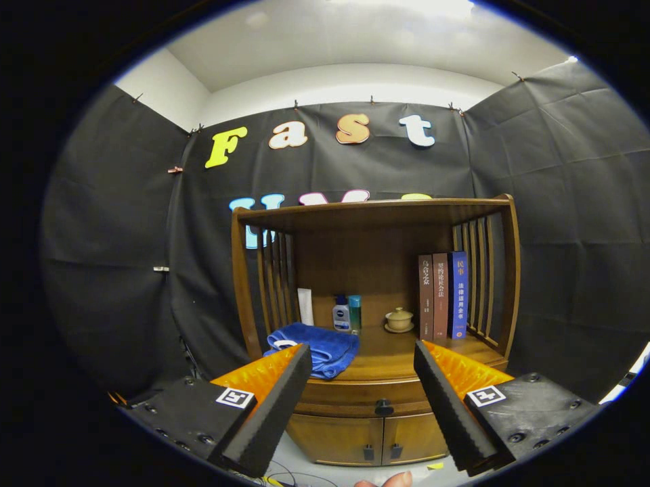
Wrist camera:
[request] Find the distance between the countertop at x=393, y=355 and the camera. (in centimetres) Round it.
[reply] 44 cm
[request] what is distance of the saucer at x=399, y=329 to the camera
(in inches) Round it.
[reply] 23 in
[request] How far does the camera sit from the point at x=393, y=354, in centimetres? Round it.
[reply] 45 cm
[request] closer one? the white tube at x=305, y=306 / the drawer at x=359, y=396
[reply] The drawer
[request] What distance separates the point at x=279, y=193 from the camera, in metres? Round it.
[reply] 1.10 m
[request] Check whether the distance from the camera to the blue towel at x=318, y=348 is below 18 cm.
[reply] No
